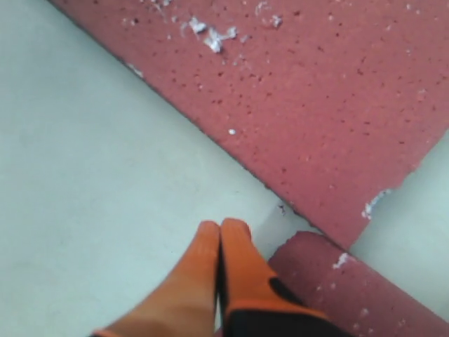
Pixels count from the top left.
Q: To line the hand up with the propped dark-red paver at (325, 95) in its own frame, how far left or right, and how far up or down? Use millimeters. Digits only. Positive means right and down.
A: [+42, -45]
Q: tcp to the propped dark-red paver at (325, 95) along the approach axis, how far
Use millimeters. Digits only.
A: 37
